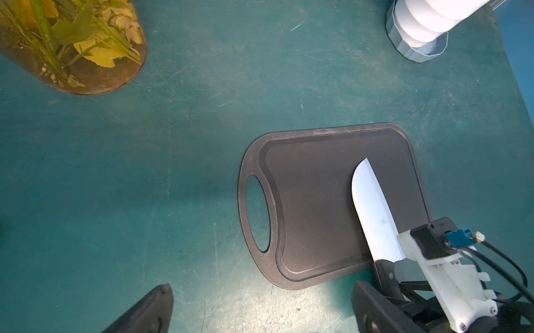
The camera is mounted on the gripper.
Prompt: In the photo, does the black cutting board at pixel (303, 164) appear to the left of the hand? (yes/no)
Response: no

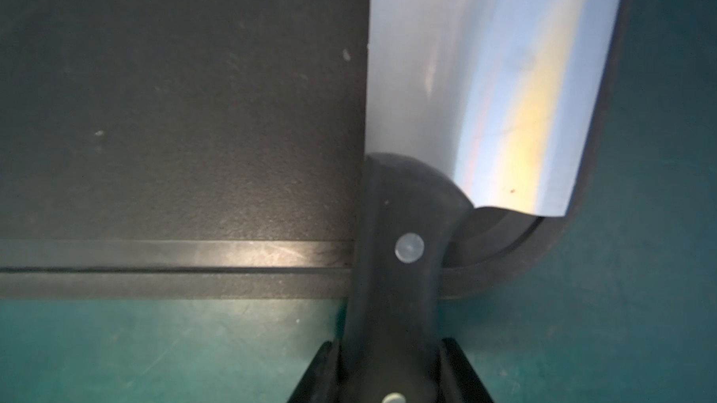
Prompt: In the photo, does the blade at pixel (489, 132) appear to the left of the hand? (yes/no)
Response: no

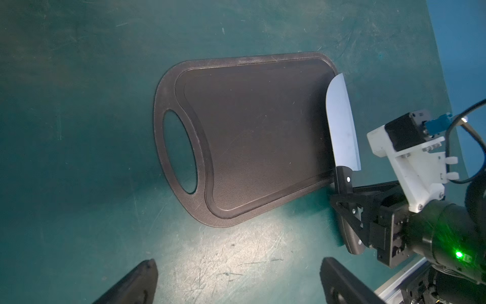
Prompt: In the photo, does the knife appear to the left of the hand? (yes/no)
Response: no

